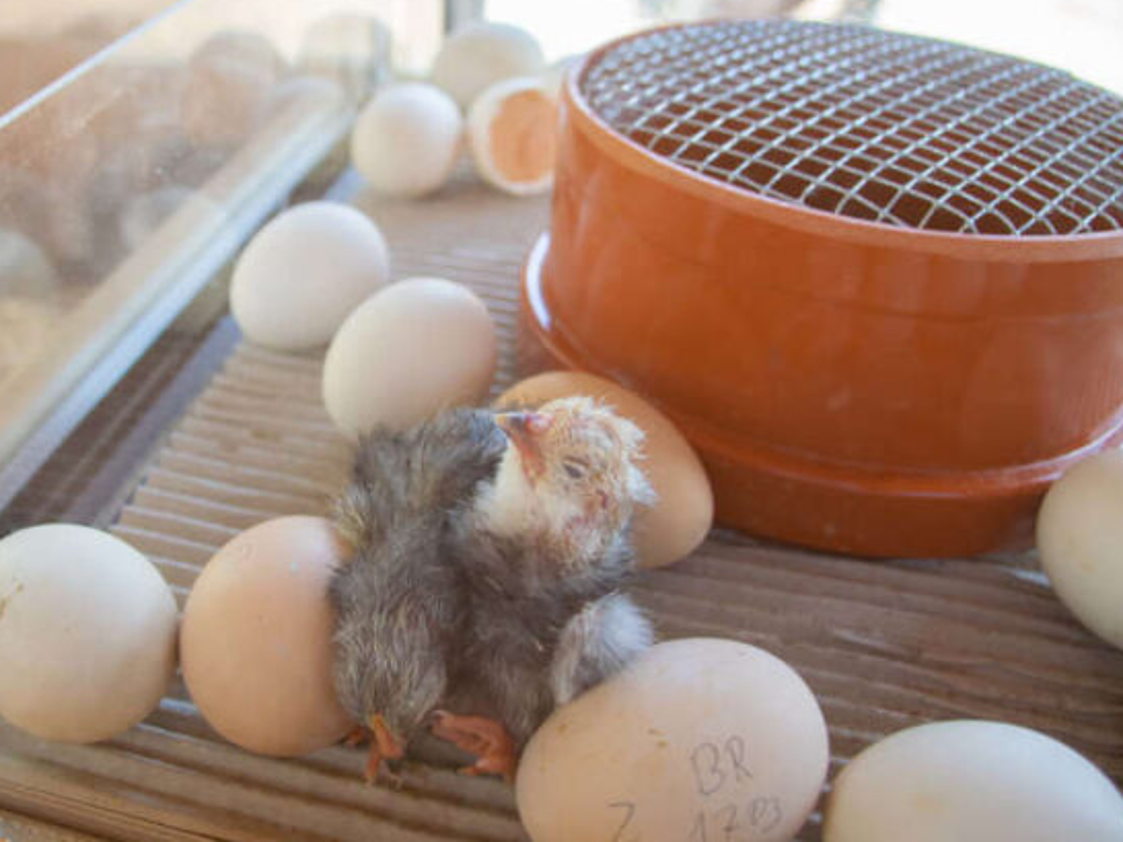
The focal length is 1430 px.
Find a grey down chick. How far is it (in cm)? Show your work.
Position in the image: (544, 579)
Edges: (490, 768), (593, 402)
Size in the image = √((593 − 490)² + (768 − 402)²) = 380 px
True size ≈ 7.3 cm
Distance = focal length × true size ÷ size in the image = 1430 × 7.3 ÷ 380 = 27.5 cm
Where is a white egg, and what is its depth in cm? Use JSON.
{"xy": [66, 633], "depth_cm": 27.7}
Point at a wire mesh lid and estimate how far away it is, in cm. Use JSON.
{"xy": [887, 126], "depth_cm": 35.4}
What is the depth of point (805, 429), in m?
0.332
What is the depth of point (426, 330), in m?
0.358
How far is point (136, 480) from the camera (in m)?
0.371
